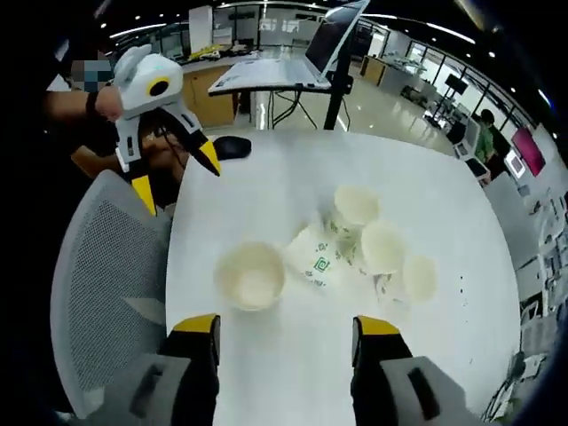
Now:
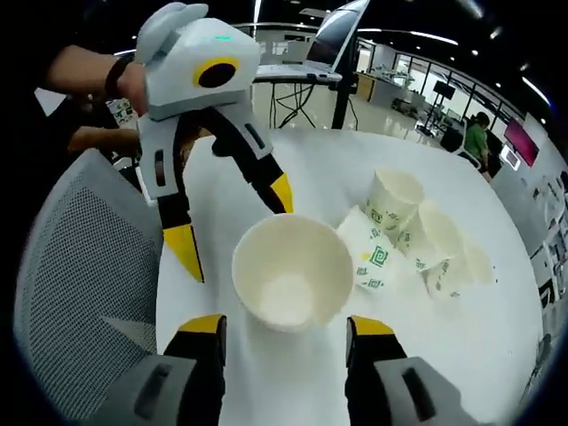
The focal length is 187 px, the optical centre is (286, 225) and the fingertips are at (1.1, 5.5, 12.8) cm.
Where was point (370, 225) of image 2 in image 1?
[319, 240]
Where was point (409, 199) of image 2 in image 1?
[360, 220]
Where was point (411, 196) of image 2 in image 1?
[363, 217]
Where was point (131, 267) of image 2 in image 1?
[145, 257]
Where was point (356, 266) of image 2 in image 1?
[303, 270]
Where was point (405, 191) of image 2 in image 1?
[357, 212]
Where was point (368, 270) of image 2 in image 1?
[313, 273]
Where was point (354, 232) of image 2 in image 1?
[303, 245]
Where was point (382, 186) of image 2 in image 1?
[335, 208]
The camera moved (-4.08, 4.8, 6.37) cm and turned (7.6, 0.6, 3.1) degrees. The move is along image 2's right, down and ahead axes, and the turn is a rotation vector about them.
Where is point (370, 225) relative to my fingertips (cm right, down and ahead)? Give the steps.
Match in image 1: (319, 240)
Lens distortion: too large to triangulate
Estimated depth ~ 16.8 cm
Right of the camera ~ 8.2 cm
Down from the camera ~ 0.0 cm
Offset = (right, down, depth) - fingertips = (8.2, 0.0, 16.8) - (1.1, 5.5, 12.8) = (7.1, -5.5, 4.0) cm
Between the fingers? no
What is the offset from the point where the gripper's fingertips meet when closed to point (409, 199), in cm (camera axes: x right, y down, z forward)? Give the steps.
Match in image 1: (360, 220)
Lens distortion: too large to triangulate
Estimated depth ~ 17.3 cm
Right of the camera ~ 13.7 cm
Down from the camera ~ -2.9 cm
Offset = (right, down, depth) - fingertips = (13.7, -2.9, 17.3) - (1.1, 5.5, 12.8) = (12.6, -8.4, 4.5) cm
Between the fingers? no
